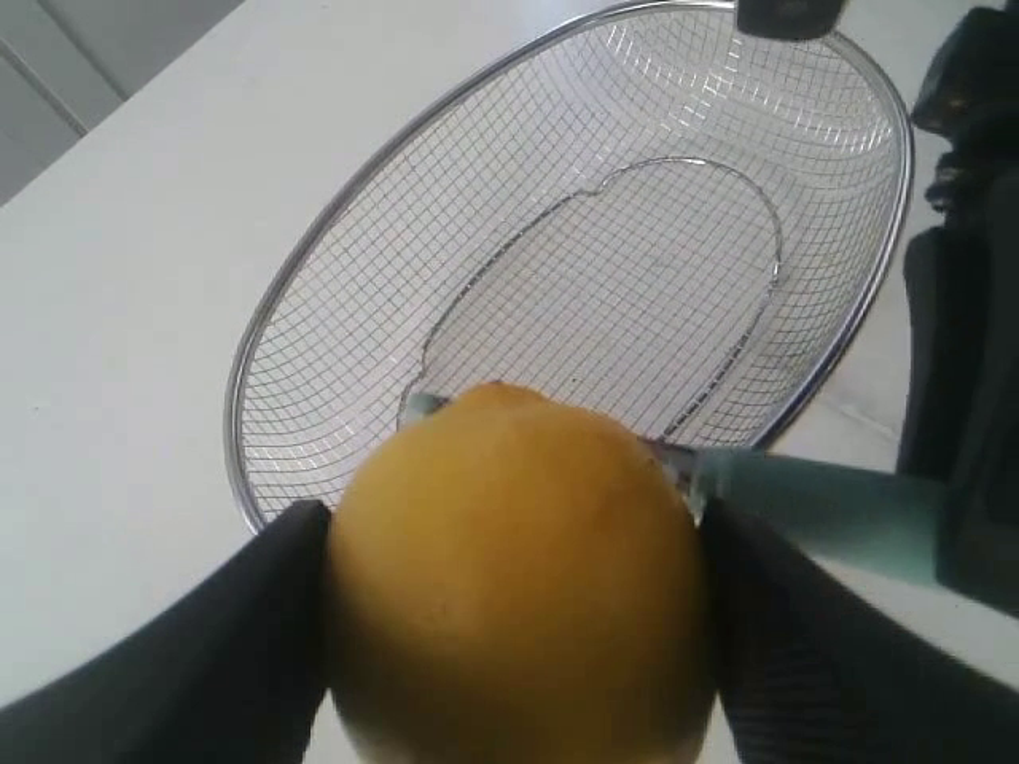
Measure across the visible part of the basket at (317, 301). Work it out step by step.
Real size ≈ 25.1 cm
Edges: (265, 296), (909, 186)
Size in the image = √((909 - 265)² + (296 - 186)²) = 653 px
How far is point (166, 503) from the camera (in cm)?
36.4
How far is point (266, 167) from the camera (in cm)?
46.5
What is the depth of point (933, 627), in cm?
26.7
